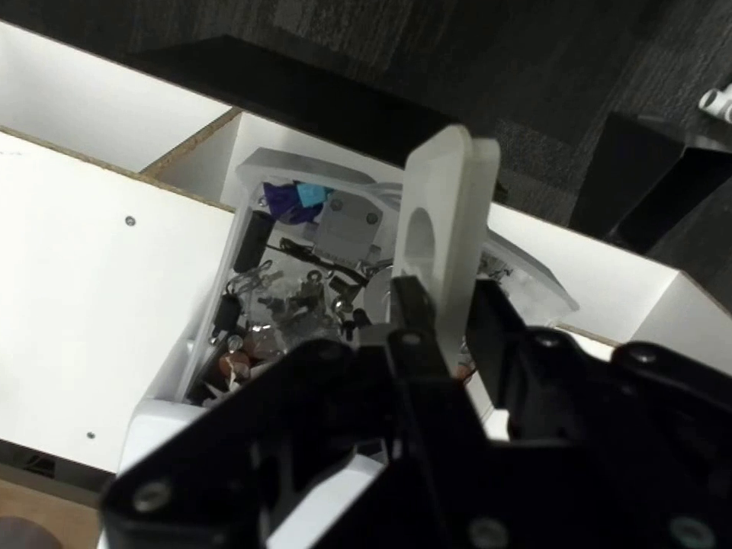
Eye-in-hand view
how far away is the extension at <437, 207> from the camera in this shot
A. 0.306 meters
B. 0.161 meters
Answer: B
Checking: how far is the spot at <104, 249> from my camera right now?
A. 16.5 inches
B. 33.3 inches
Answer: A
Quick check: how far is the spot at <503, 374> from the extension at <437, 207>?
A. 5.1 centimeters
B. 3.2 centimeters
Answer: A
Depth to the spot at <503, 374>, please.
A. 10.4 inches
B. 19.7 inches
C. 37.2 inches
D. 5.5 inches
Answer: D
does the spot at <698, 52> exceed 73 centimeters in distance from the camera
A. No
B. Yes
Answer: B
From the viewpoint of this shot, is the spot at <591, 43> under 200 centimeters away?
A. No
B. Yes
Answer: B
